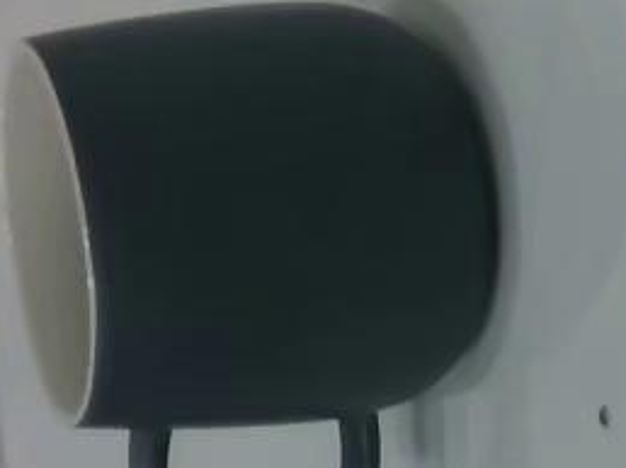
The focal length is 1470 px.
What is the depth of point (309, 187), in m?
0.291
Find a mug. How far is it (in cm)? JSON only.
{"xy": [253, 195], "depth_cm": 28.5}
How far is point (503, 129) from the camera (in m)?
0.311
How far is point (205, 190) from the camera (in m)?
0.280
